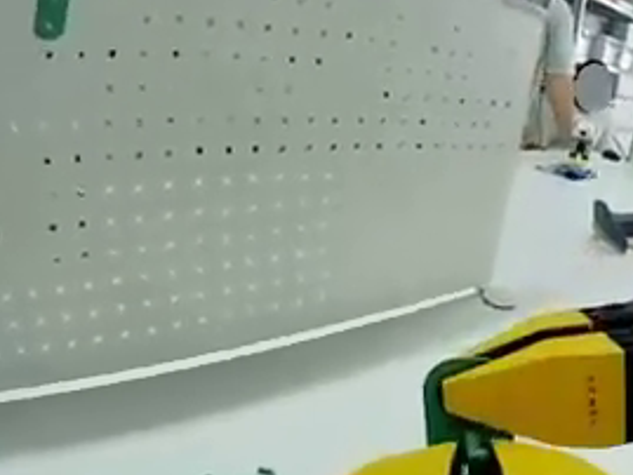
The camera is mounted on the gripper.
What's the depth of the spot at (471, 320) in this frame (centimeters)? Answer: 57.7 centimeters.
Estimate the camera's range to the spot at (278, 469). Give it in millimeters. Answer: 355 millimeters.
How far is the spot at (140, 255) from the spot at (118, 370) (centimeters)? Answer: 11.6 centimeters.
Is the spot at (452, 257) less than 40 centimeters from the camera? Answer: Nope.
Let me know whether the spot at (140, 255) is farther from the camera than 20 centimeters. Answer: Yep.
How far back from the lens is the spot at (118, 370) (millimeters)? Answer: 433 millimeters.
